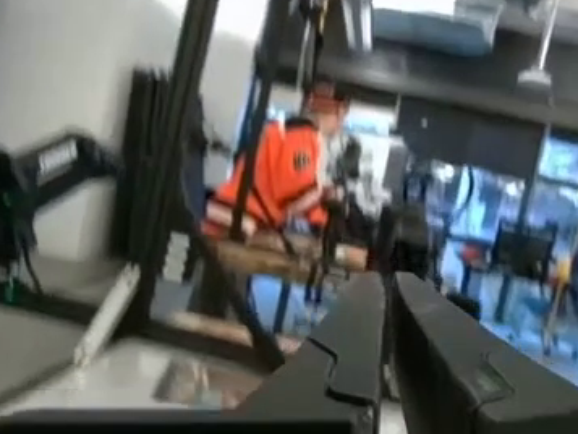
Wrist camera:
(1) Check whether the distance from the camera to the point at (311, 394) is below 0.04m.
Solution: No
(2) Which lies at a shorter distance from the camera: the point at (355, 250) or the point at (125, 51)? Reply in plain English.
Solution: It's the point at (355, 250).
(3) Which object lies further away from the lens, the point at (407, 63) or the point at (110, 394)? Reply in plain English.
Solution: The point at (407, 63) sits farther back.
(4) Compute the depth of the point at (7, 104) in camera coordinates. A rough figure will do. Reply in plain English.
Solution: Depth: 4.1m.
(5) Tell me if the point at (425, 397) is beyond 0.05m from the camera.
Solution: Yes
